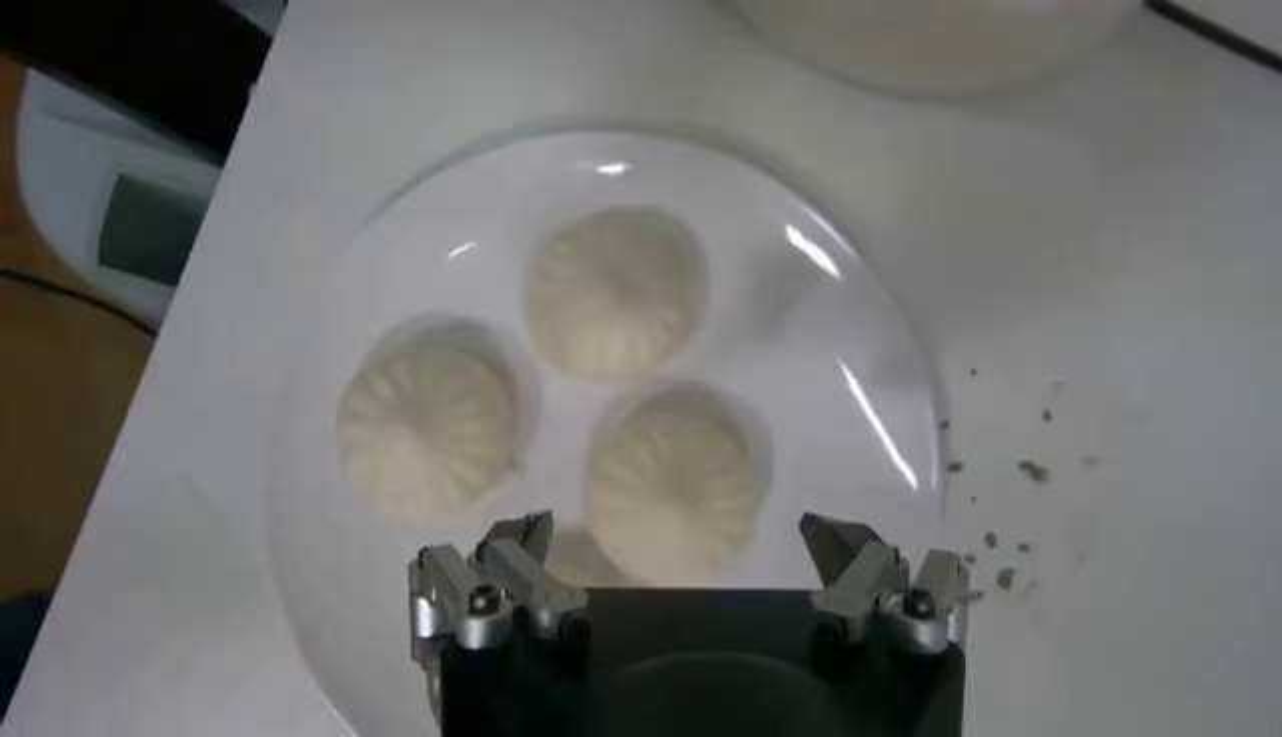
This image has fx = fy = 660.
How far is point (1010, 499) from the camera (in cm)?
33.6
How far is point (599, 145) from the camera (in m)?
0.319
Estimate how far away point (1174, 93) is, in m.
0.362
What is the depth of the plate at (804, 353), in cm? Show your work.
True size ~ 30.7 cm
Edges: (268, 514), (878, 283)
Size in pixels = sqrt((878 - 268)**2 + (514 - 283)**2) = 652 px
Depth = focal length * true size / size in pixels = 660 * 30.7 / 652 = 31.1 cm
